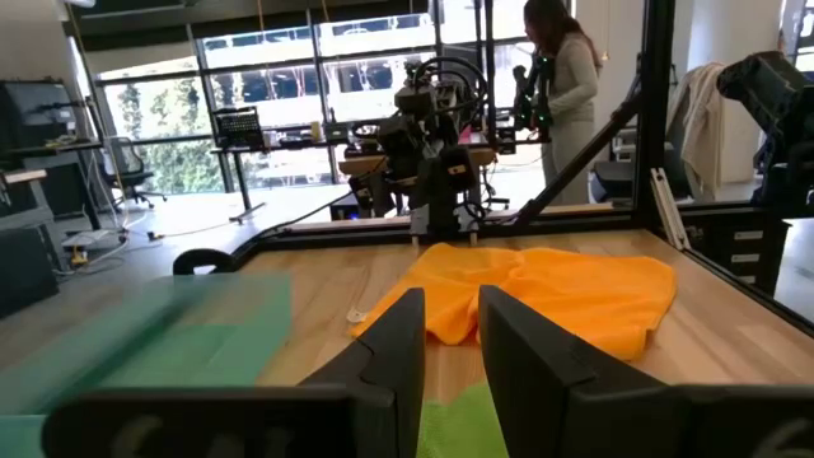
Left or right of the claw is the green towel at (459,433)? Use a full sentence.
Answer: Aligning the TCP with the green towel at (459,433) requires a shift to the right.
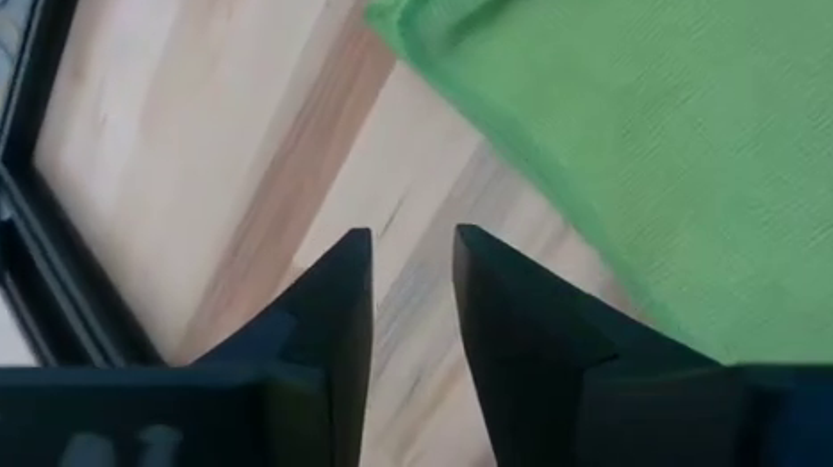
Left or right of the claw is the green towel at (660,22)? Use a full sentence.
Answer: Aligning the TCP with the green towel at (660,22) requires a shift to the right.
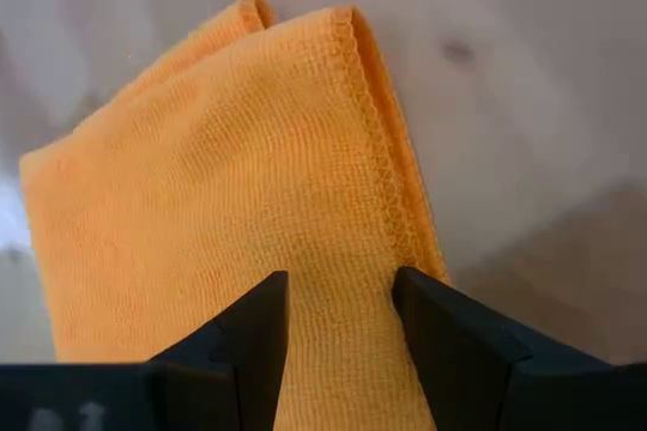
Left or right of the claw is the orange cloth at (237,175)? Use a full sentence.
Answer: Aligning the TCP with the orange cloth at (237,175) requires a shift to the left.
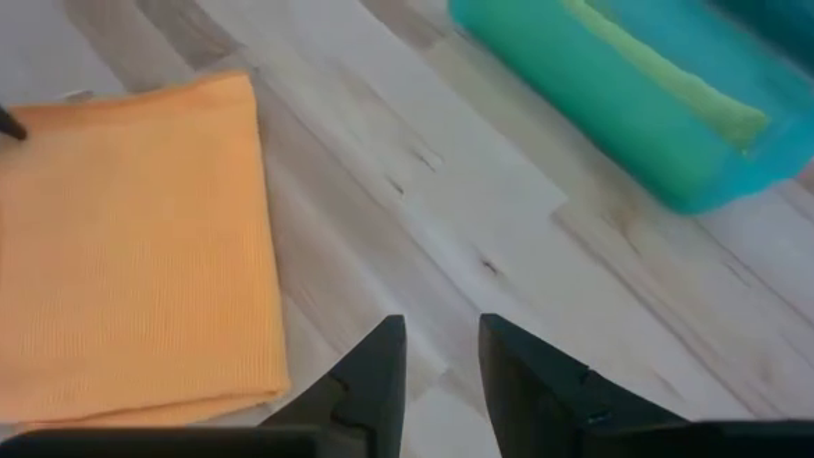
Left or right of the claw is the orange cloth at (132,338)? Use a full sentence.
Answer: Aligning the TCP with the orange cloth at (132,338) requires a shift to the left.
